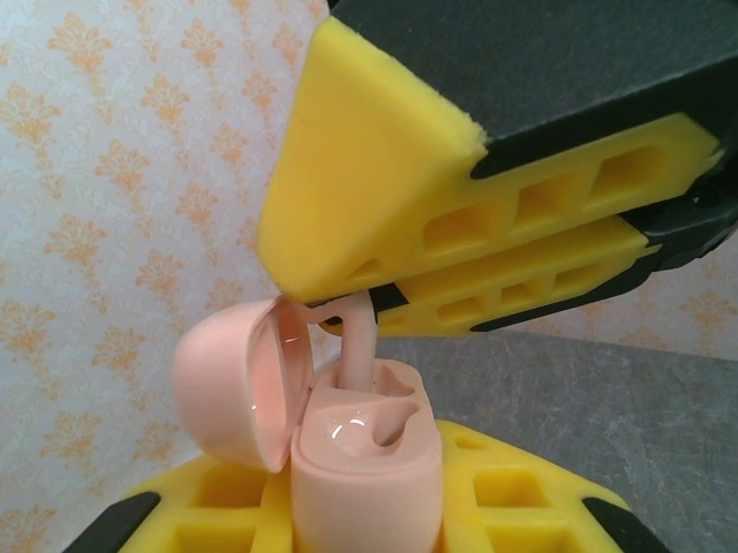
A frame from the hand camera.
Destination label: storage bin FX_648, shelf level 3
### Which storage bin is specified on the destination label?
The storage bin specified on the label is FX_648.

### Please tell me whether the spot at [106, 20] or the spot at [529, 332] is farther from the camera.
The spot at [529, 332]

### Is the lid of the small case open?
Yes, it is open.

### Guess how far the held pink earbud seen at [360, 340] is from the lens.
3.1 in

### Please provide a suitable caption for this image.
A yellow and black gripper handles a pink earbud at its open case.

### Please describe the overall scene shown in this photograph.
Yellow and black robotic grippers are working with a small, glossy pink case and a pink earbud. One gripper reaches in from the upper right, while yellow fingers are visible around the case at the bottom. Behind them are a pale wall with an orange floral pattern and a plain grey surface.

